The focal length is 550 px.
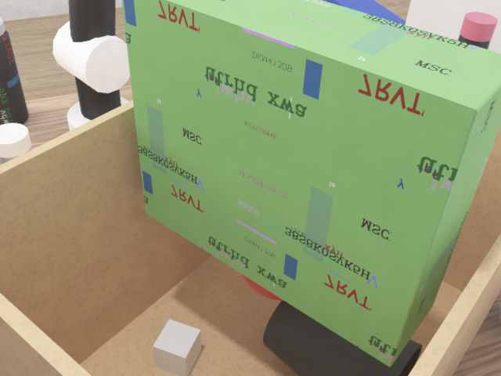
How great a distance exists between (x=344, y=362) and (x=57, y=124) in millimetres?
532

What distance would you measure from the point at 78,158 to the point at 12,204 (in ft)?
0.170

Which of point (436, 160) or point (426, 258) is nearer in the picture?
point (436, 160)

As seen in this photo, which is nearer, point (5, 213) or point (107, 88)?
point (5, 213)

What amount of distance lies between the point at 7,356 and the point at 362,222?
0.193 metres

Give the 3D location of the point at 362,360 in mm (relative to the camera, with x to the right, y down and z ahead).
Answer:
(82, 126, 398)

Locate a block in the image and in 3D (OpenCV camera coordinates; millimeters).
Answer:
(177, 348), at (-60, 132, 451)

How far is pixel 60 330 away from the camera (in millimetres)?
428

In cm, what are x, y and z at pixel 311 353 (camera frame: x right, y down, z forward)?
(4.7, 12.7, 41.7)

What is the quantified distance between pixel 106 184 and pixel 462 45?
256 mm

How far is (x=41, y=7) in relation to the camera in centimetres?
295.6

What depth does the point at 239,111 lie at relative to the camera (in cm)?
29.8

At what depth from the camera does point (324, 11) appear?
0.288 meters

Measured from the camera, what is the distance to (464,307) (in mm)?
259

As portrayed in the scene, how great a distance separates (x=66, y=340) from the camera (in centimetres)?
43.9

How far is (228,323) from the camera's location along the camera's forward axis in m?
0.508

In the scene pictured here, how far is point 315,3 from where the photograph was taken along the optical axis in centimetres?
29.7

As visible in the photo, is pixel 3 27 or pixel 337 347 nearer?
pixel 337 347
